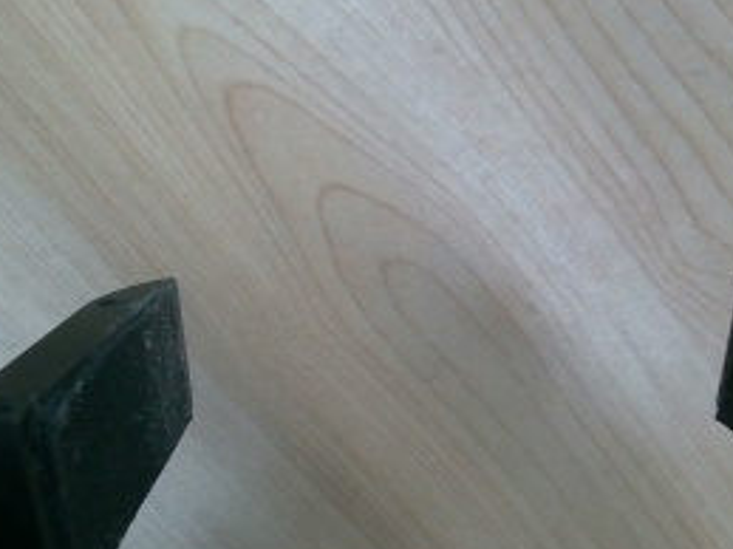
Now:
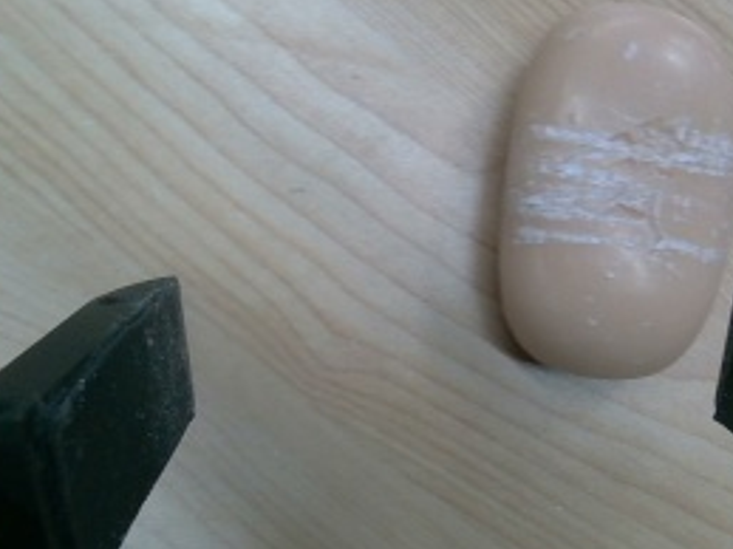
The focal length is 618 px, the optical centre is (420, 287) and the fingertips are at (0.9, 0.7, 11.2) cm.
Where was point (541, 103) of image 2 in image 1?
out of view
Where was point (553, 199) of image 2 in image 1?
out of view
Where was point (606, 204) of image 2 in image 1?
out of view
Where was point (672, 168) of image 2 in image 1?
out of view
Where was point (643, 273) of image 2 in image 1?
out of view
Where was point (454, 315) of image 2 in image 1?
out of view
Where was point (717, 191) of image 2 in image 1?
out of view
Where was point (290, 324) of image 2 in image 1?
[658, 208]
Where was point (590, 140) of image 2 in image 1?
out of view
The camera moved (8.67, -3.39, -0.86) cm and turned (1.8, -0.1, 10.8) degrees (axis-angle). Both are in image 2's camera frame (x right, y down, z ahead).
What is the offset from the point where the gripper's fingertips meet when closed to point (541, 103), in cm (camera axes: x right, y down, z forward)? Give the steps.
In image 1: out of view, so can't triangulate
Depth ≈ 14.2 cm
Right of the camera = (x - centre x) · depth / focal length = (541 - 420) · 14.2 / 618 = 2.8 cm
Down from the camera = (y - centre y) · depth / focal length = (103 - 287) · 14.2 / 618 = -4.2 cm
From the fingertips = (right, down, depth) - fingertips = (2.8, -4.2, 14.2) - (0.9, 0.7, 11.2) = (1.9, -4.9, 3.0) cm
Is that point where the fingertips would close? no
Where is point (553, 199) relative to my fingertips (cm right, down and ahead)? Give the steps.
In image 1: out of view, so can't triangulate
Depth ≈ 14.0 cm
Right of the camera = (x - centre x) · depth / focal length = (553 - 420) · 14.0 / 618 = 3.0 cm
Down from the camera = (y - centre y) · depth / focal length = (199 - 287) · 14.0 / 618 = -2.0 cm
From the fingertips = (right, down, depth) - fingertips = (3.0, -2.0, 14.0) - (0.9, 0.7, 11.2) = (2.1, -2.7, 2.8) cm
Is that point where the fingertips would close? no
